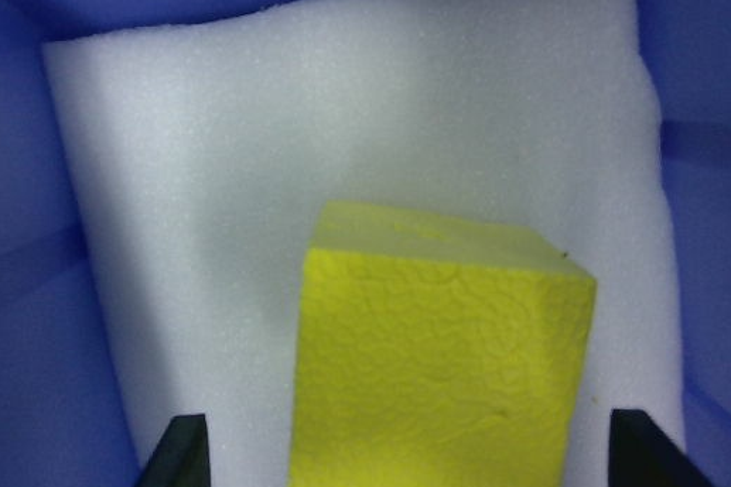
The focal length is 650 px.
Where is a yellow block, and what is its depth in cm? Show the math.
Position in the image: (444, 325)
Edge pixels: (298, 357), (575, 388)
Size in pixels = √((575 - 298)² + (388 - 357)²) = 279 px
True size ≈ 5.7 cm
Distance = focal length × true size / size in pixels = 650 × 5.7 / 279 = 13.3 cm
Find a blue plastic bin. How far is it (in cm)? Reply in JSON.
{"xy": [12, 425], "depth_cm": 15.0}
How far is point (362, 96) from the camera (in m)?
0.19
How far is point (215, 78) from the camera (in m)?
0.19
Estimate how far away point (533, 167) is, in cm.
19.2
